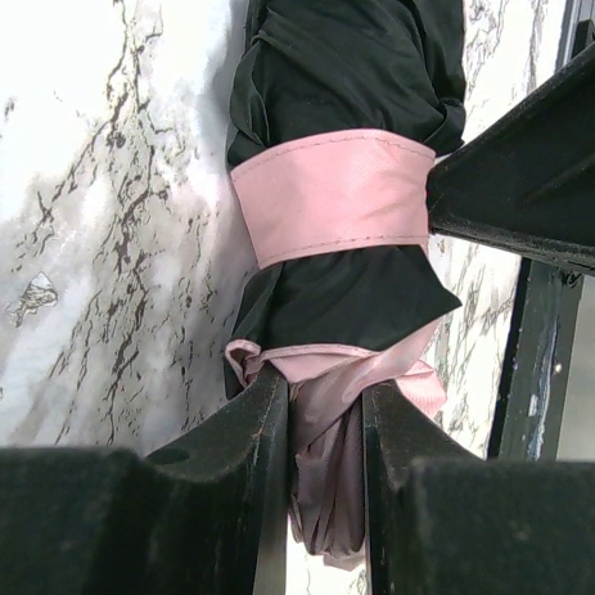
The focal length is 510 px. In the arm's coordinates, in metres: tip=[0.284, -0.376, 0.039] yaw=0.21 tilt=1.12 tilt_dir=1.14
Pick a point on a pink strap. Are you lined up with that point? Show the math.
Pink strap: pixel (342, 190)
Where the gripper would land if it went straight down: (331, 363)
Error right in the picture ≈ -0.012 m, after correcting for the viewing angle (in raw pixels, the point is right of the landing spot)
Error up in the picture ≈ 0.049 m
Picture right, in the arm's axes = (cos(yaw), sin(yaw)) = (cos(0.21), sin(0.21)) = (0.978, 0.208)
Picture up, in the arm's axes = (-sin(yaw), cos(yaw)) = (-0.208, 0.978)
Move = error right · picture right + error up · picture up = -0.012 · (0.978, 0.208) + 0.049 · (-0.208, 0.978) = (-0.022, 0.045) m
Goal = tip + move = (0.284, -0.376) + (-0.022, 0.045) = (0.262, -0.331) m
Length of the move = √((-0.022)² + 0.045²) = 0.050 m
Lined up (within 0.02 m)? 0.050 ≥ 0.02, so no
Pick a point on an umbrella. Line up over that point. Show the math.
Umbrella: pixel (347, 100)
Where the gripper would land if it went straight down: (331, 363)
Error right in the picture ≈ -0.009 m, after correcting for the viewing angle (in raw pixels, the point is right of the landing spot)
Error up in the picture ≈ 0.072 m
Picture right, in the arm's axes = (cos(yaw), sin(yaw)) = (cos(0.21), sin(0.21)) = (0.978, 0.208)
Picture up, in the arm's axes = (-sin(yaw), cos(yaw)) = (-0.208, 0.978)
Move = error right · picture right + error up · picture up = -0.009 · (0.978, 0.208) + 0.072 · (-0.208, 0.978) = (-0.024, 0.069) m
Goal = tip + move = (0.284, -0.376) + (-0.024, 0.069) = (0.260, -0.307) m
Length of the move = √((-0.024)² + 0.069²) = 0.073 m
Lined up to begin with (within 0.02 m)? 0.073 ≥ 0.02, so no
